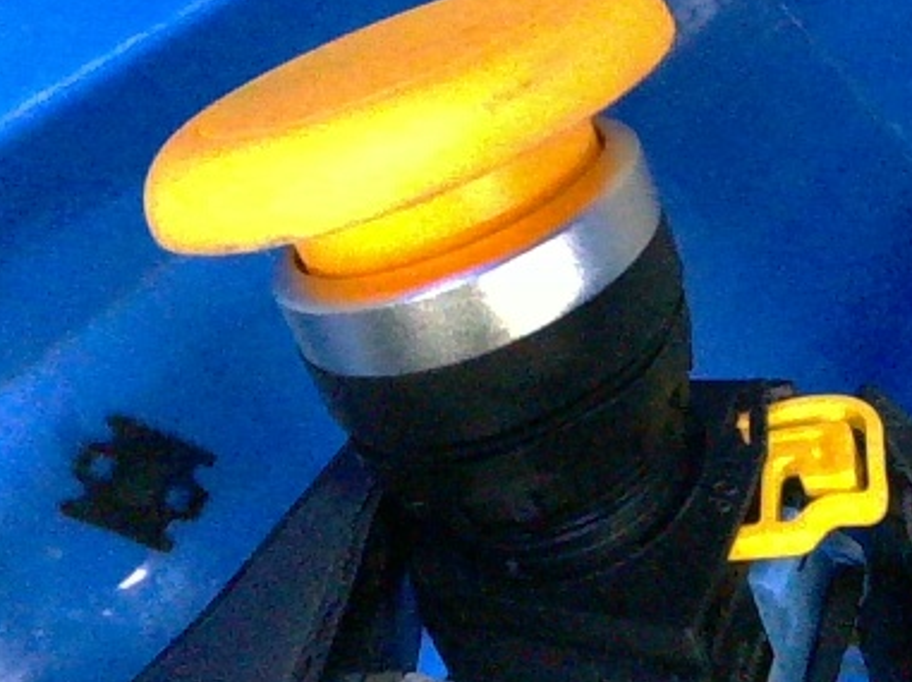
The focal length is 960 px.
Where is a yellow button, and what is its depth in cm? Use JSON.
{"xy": [417, 135], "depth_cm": 6.4}
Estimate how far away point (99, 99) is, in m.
0.130
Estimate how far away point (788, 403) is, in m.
0.084
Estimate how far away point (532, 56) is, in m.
0.068
